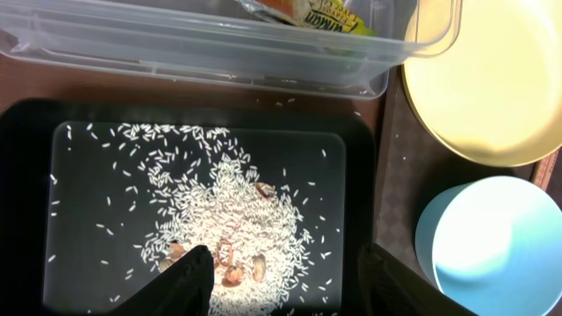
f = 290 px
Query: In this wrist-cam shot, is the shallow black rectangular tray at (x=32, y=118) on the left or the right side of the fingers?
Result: left
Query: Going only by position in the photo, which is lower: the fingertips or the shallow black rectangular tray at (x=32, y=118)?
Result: the fingertips
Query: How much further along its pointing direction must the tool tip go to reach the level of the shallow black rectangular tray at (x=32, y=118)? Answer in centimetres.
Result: 13 centimetres
